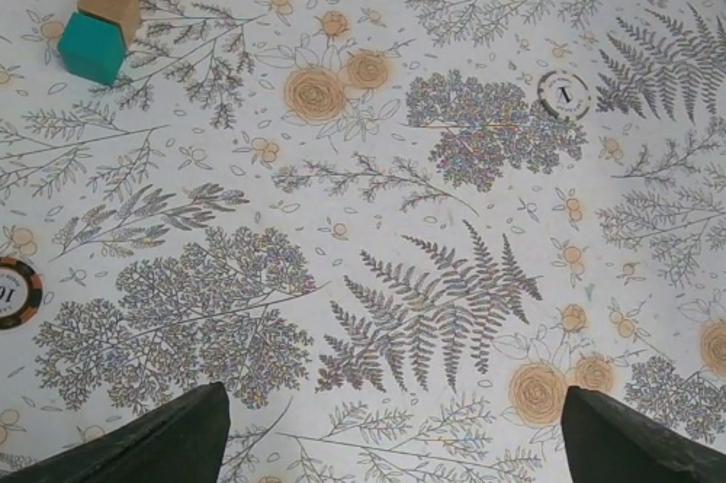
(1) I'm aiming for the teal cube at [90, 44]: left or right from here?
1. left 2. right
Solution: 1.
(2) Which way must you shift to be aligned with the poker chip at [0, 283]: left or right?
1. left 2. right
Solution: 1.
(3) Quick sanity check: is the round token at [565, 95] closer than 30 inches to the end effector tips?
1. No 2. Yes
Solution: 2.
